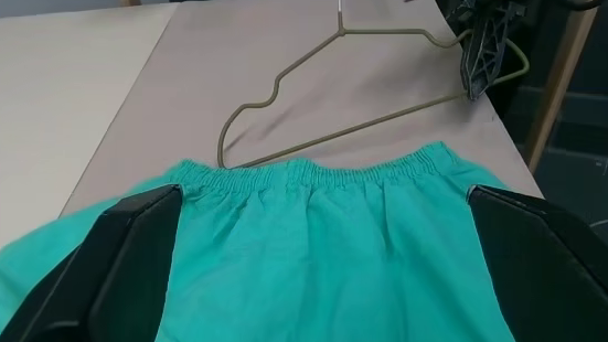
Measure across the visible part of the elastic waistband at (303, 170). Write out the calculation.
Physical size ≈ 22.0 cm
Edges: (169, 180), (461, 159)
Size in the image = √((461 - 169)² + (180 - 159)²) = 293 px
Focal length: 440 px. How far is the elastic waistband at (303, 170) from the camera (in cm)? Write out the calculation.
Depth = focal length × physical size / size in the image = 440 × 22.0 / 293 = 33.0 cm
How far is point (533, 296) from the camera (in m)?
0.080
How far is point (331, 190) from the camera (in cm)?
30.8
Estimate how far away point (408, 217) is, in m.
0.280
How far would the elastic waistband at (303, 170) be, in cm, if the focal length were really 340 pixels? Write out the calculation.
Depth = focal length × physical size / size in the image = 340 × 22.0 / 293 = 25.5 cm
